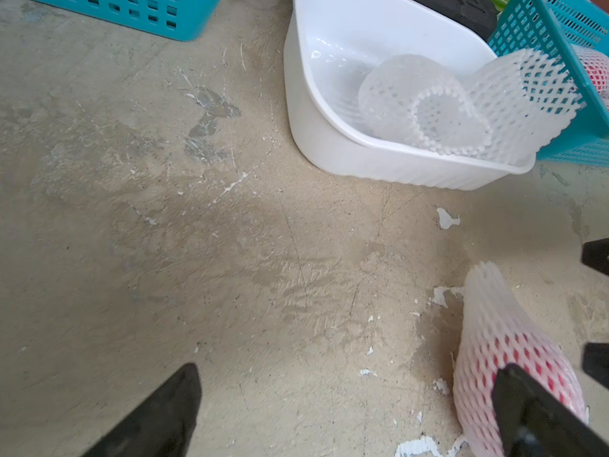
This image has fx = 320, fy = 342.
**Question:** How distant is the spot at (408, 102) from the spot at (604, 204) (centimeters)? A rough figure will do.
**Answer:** 48 cm

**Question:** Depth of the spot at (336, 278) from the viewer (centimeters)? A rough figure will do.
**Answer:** 23 cm

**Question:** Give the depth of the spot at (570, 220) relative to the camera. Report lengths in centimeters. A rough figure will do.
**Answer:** 38 cm

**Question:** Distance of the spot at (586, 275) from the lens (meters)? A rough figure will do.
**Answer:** 0.35 m

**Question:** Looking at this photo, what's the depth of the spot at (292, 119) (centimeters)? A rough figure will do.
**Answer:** 24 cm

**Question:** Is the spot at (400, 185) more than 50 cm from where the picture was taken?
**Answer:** No

